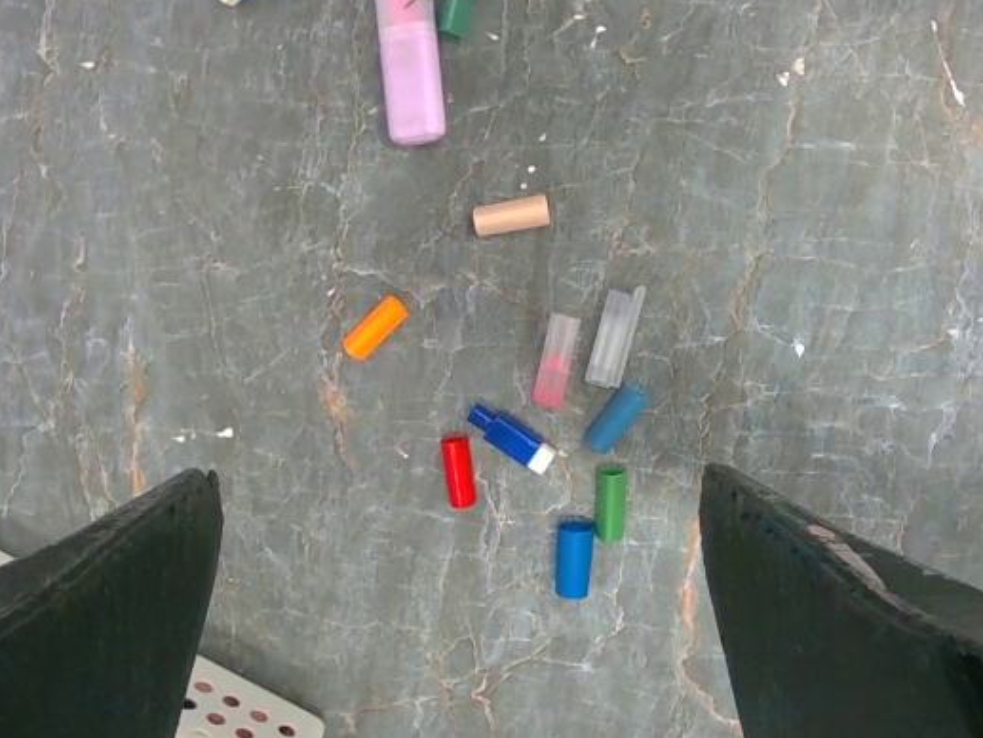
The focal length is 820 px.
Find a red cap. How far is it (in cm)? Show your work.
Location: (457, 446)
Opposite edges: (454, 434), (463, 506)
Span in the image = √((463 − 454)² + (506 − 434)²) = 73 px
Actual span ≈ 3.2 cm
Depth = focal length × actual span / span in the image = 820 × 3.2 / 73 = 35.9 cm
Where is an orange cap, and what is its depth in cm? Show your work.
Location: (390, 312)
Opposite edges: (348, 354), (399, 303)
Span in the image = √((399 − 348)² + (354 − 303)²) = 72 px
Actual span ≈ 3.2 cm
Depth = focal length × actual span / span in the image = 820 × 3.2 / 72 = 36.4 cm
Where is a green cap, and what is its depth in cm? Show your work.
Location: (613, 474)
Opposite edges: (611, 465), (611, 543)
Span in the image = 543 − 465 = 78 px
Actual span ≈ 3.3 cm
Depth = focal length × actual span / span in the image = 820 × 3.3 / 78 = 34.7 cm
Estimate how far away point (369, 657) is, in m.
0.391
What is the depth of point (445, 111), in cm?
34.4
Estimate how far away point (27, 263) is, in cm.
39.1
